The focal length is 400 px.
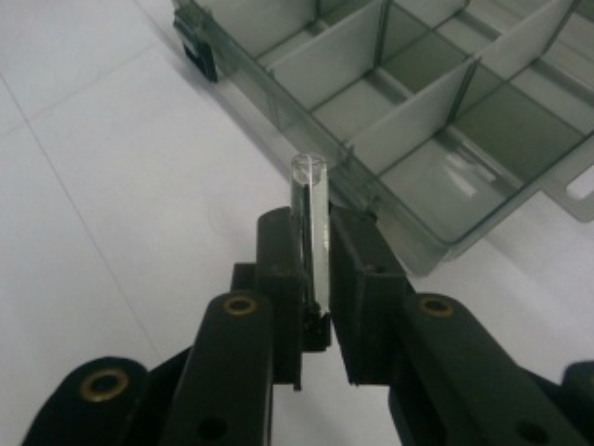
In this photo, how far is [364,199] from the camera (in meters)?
0.143

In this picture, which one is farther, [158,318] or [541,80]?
[541,80]

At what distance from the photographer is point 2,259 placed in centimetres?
18.1

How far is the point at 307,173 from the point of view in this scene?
9.3cm

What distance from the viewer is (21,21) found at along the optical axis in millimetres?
248

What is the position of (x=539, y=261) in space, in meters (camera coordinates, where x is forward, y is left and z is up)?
(0.164, -0.096, -0.015)

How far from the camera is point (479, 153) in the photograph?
0.605ft

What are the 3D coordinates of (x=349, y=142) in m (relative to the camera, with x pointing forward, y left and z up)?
(0.144, -0.018, 0.028)

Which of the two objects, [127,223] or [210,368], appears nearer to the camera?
[210,368]

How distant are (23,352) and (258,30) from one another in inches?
7.30

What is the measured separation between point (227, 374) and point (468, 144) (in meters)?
0.168

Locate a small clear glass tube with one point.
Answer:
(310, 227)

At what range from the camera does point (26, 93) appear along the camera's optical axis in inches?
8.74

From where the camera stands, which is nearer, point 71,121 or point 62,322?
point 62,322

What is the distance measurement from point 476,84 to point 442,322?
12.8 cm

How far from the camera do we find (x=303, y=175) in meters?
0.093

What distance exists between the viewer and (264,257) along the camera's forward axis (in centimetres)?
8.1

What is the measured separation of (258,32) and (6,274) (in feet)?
0.556
